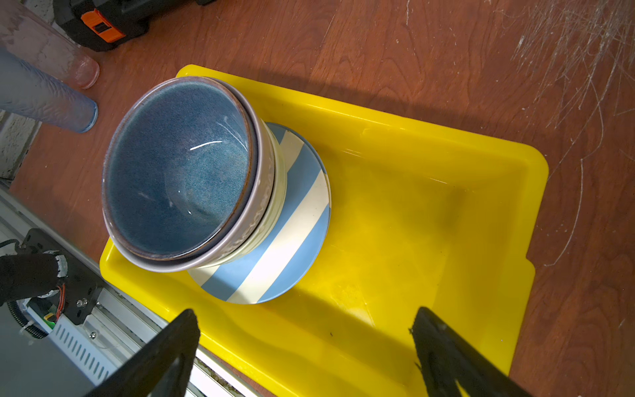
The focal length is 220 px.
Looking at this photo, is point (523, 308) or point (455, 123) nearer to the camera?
point (523, 308)

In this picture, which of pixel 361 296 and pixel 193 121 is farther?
pixel 361 296

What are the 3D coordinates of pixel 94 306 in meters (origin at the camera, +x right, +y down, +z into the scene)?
(-0.338, 0.171, 0.359)

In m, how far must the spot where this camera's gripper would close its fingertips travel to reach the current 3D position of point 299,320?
0.20

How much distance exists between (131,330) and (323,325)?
29.5 centimetres

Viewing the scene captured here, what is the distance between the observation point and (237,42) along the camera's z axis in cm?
37.6

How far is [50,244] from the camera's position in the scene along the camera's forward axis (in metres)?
0.38

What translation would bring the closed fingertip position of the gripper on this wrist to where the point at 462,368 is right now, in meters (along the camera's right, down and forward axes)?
(0.050, 0.001, -0.025)

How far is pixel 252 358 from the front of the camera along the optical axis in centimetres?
19.5

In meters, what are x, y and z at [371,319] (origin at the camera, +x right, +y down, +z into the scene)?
(0.077, 0.136, 0.257)

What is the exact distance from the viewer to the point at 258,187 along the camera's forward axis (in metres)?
0.16

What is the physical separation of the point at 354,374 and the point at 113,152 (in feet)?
0.99

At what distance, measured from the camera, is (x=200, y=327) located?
8.20 inches

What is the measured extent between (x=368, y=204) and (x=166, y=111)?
9.25 inches

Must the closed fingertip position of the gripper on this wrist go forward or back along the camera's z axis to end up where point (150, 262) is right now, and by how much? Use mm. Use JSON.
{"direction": "forward", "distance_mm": 74}

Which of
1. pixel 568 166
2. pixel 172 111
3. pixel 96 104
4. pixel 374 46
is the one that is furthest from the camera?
pixel 96 104

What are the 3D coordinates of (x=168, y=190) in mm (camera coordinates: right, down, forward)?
(-138, -3, 227)

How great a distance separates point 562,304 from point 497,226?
0.454ft

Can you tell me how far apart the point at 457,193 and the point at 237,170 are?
24.7cm

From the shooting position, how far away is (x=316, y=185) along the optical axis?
0.25 metres

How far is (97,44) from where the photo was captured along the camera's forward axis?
424 mm

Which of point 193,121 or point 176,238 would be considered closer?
point 176,238

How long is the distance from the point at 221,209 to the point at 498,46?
0.38m

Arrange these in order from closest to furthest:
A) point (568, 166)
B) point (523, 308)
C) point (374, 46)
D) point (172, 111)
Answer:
point (523, 308) < point (172, 111) < point (568, 166) < point (374, 46)

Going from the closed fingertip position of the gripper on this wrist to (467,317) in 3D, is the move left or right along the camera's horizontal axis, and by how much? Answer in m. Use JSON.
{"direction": "right", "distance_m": 0.133}

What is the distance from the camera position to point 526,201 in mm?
163

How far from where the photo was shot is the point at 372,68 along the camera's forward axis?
1.025 ft
